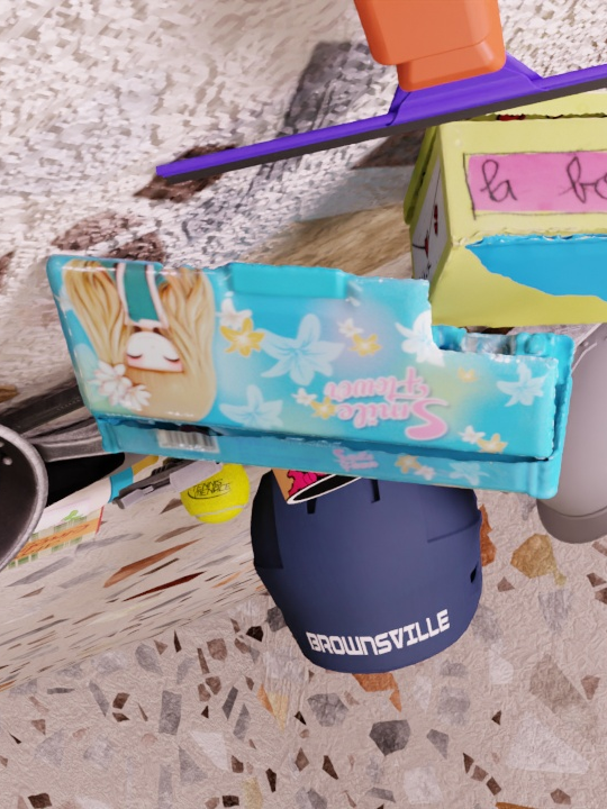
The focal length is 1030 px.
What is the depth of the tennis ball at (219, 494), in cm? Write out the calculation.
Opposite edges: (189, 514), (248, 477)
True size ~ 6.5 cm
Size in the image = sqrt((248 - 189)**2 + (514 - 477)**2) = 70 px
Depth = focal length * true size / size in the image = 1030 * 6.5 / 70 = 95.6 cm
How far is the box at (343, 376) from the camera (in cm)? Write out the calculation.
Opposite edges: (64, 339), (570, 392)
True size ~ 23.8 cm
Size in the image = sqrt((570 - 64)**2 + (392 - 339)**2) = 509 px
Depth = focal length * true size / size in the image = 1030 * 23.8 / 509 = 48.2 cm
